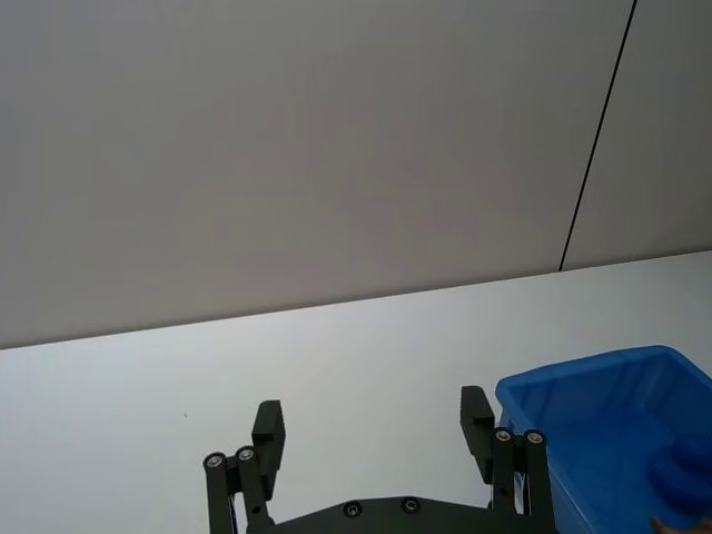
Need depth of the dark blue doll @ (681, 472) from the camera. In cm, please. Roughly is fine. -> Its depth is about 33cm.
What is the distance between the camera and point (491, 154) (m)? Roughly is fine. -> I'd say 0.51m.
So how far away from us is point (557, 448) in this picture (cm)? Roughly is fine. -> Looks like 37cm.
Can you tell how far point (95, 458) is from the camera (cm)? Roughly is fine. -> Its depth is about 36cm.
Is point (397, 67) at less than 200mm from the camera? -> no
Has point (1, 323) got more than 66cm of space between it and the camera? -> no
